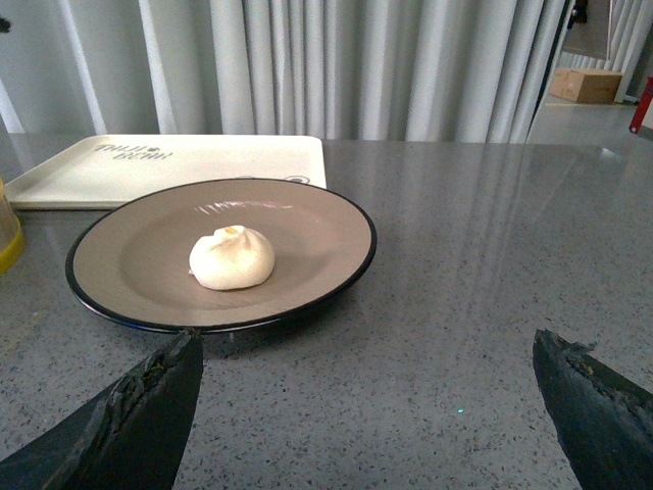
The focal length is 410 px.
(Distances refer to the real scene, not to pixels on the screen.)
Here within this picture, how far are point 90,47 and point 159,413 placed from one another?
2.472 ft

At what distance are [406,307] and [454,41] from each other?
540 mm

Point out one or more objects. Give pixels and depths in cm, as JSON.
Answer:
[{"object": "plate", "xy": [134, 277], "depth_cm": 28.7}]

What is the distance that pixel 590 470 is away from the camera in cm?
8.1

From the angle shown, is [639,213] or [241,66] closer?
[639,213]

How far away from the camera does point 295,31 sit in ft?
2.081

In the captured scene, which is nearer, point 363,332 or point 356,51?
point 363,332

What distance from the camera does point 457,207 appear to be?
478 mm

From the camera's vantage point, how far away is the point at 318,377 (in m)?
0.251

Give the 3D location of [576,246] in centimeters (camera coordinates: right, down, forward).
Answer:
(25.0, -0.4, 40.2)

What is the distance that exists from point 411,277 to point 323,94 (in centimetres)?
45.6

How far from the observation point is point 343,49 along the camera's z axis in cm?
66.0

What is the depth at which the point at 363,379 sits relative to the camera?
0.820ft

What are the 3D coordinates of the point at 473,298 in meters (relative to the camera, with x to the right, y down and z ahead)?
(0.117, 0.039, 0.323)

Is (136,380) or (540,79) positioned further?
(540,79)

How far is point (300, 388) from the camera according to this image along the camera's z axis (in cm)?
24.3

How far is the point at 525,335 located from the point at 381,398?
12.4 cm

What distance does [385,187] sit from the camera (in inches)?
20.91
